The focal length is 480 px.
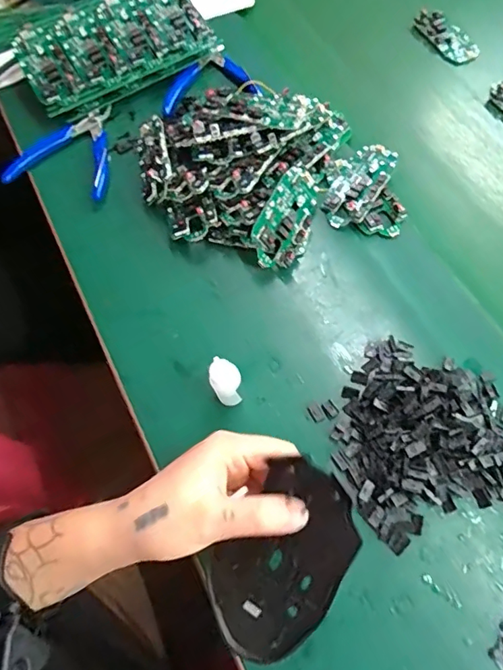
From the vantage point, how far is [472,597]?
0.322 metres

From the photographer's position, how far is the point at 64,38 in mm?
517

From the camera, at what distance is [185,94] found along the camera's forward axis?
0.526 m

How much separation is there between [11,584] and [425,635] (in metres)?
0.262

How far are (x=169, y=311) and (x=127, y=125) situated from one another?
0.756 feet

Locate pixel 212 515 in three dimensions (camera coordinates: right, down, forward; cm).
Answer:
(-2.0, 10.0, 27.9)

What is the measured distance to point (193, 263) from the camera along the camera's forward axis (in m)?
0.440

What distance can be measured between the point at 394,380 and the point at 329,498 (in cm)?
12.8

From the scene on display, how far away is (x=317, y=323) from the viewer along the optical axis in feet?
1.337

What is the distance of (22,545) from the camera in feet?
1.047

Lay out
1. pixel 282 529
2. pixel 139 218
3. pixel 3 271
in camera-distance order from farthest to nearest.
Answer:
pixel 3 271
pixel 139 218
pixel 282 529

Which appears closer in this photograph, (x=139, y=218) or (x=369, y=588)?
(x=369, y=588)

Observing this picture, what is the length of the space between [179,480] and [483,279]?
1.044 feet

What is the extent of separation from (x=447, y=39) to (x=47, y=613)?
69.6 centimetres

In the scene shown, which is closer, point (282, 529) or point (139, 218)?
point (282, 529)

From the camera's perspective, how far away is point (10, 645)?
0.297 m

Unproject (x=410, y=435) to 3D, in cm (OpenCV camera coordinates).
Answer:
(11.8, 7.3, 35.0)

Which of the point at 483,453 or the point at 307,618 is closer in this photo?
the point at 307,618

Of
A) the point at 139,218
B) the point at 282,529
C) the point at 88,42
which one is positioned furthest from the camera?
the point at 88,42

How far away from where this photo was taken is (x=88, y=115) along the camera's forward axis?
51.5 cm

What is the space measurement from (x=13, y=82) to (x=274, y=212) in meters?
0.365

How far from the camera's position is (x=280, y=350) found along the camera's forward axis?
0.401 meters

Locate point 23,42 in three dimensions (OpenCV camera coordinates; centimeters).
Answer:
(-23.9, -31.3, 51.7)
